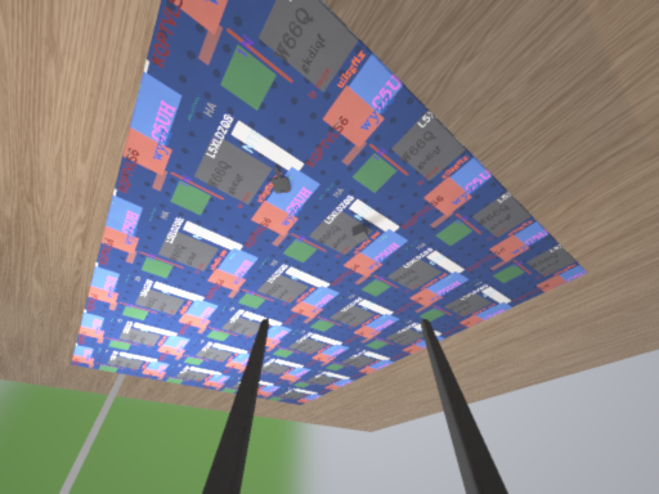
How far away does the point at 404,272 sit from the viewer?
579 millimetres

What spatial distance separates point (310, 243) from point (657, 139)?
1815mm

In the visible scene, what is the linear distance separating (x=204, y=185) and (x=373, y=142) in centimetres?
26.4

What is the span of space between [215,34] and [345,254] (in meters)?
0.378

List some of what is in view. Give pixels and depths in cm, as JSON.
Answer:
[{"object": "key", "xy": [281, 183], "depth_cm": 41.2}, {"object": "block", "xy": [359, 233], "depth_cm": 46.3}]

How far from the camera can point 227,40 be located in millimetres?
290

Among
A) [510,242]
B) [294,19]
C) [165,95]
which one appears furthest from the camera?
[510,242]

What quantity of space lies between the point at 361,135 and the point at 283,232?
214mm

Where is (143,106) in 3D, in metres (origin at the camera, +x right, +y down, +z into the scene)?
(-0.231, -0.175, 0.333)

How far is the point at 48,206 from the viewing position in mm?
1409

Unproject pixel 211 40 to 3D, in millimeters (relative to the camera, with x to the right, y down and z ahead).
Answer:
(-127, -223, 289)

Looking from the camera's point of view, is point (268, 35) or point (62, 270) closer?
point (268, 35)

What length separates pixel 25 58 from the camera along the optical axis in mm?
965

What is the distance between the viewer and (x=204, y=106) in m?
0.335

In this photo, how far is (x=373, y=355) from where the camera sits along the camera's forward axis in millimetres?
879

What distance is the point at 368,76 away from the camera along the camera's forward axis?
1.044 ft

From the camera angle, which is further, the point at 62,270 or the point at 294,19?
the point at 62,270

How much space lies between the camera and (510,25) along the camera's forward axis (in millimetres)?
943
